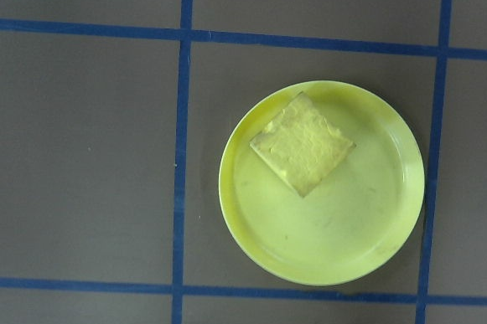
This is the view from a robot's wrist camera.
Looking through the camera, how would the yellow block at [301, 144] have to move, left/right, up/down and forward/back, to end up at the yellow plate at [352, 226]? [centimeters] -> 5.0 cm right, then 7.3 cm down, then 3.0 cm forward
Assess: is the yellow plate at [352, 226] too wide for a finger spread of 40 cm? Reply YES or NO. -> NO
